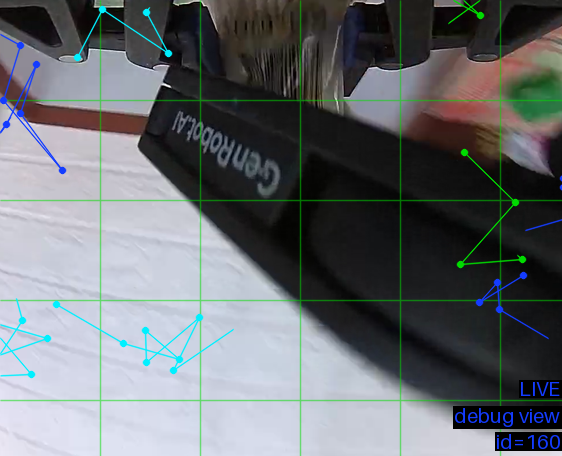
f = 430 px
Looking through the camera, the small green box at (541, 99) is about 33 cm away.
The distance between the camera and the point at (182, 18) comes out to 9 cm.
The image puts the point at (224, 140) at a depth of 6 cm.
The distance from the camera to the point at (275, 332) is 47 cm.
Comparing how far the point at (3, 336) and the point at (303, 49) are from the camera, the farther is the point at (3, 336).
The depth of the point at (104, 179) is 49 cm.
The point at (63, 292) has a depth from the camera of 47 cm.
